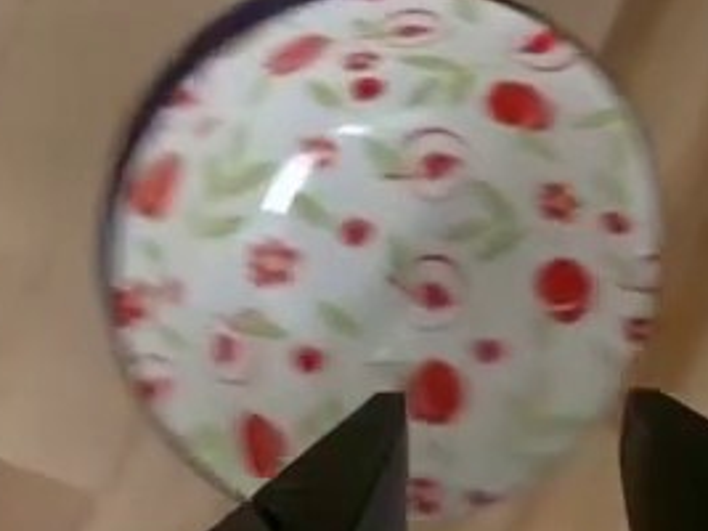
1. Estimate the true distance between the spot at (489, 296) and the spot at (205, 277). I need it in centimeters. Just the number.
8
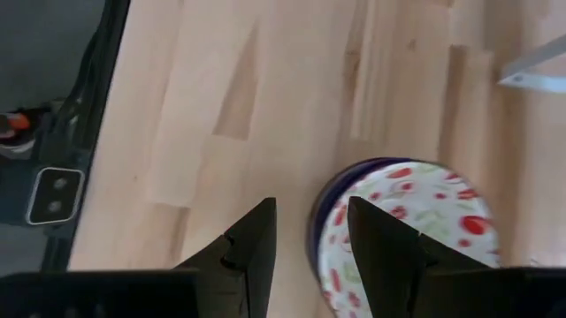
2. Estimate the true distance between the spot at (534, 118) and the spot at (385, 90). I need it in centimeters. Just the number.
16
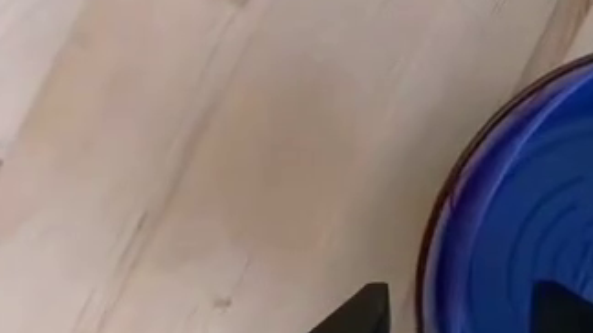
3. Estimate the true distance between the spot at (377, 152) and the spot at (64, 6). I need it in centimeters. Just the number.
10
